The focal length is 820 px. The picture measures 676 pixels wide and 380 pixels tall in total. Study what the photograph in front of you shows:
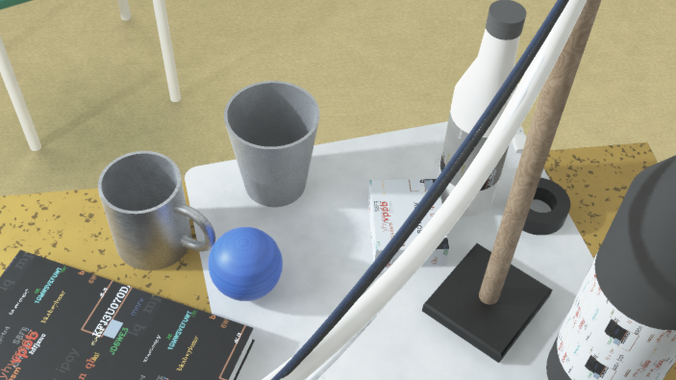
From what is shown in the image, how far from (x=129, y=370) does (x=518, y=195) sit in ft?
1.142

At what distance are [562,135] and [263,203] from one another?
1514mm

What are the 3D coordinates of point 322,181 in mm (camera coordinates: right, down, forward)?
(-16, -9, 848)

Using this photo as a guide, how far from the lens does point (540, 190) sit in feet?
2.717

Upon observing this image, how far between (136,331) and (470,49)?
1.839 m

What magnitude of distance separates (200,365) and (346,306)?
0.984ft

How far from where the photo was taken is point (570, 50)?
511mm

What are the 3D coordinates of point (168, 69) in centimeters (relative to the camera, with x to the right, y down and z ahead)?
(-43.5, -30.9, 212.0)

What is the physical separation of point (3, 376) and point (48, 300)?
0.077 m

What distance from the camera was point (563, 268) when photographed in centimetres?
78.7

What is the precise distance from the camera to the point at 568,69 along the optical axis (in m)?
0.523

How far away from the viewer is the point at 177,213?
727 millimetres

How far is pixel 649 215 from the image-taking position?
0.521 meters

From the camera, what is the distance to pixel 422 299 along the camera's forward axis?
2.495 feet

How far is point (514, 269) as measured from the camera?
0.767m

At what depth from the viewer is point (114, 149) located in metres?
2.095

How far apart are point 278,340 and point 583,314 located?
0.867 ft

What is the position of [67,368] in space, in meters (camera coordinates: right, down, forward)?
(-0.225, 0.149, 0.681)
